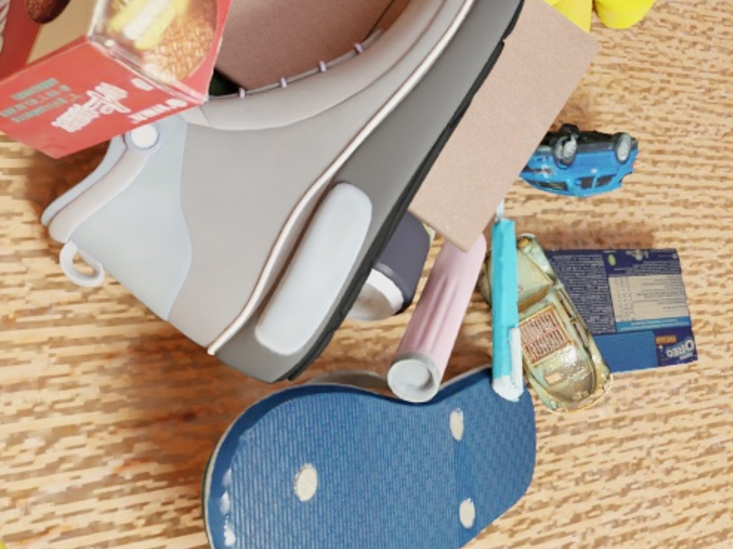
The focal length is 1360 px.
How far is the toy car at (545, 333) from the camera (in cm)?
80.4
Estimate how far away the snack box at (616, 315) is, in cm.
88.8
